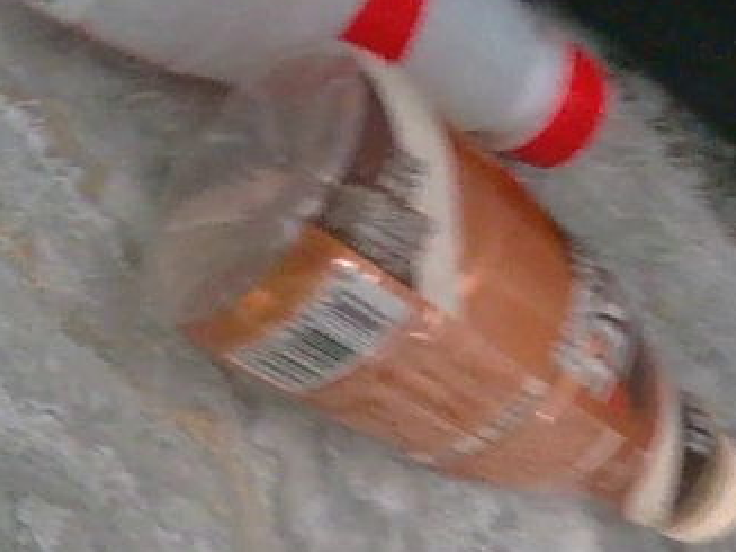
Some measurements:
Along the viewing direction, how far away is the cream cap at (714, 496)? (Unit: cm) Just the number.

21.4

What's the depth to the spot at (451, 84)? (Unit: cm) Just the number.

18.3

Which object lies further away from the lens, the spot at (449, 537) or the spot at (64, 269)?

spot at (449, 537)

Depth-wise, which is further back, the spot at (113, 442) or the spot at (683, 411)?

spot at (683, 411)

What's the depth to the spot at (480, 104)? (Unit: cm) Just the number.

19.0

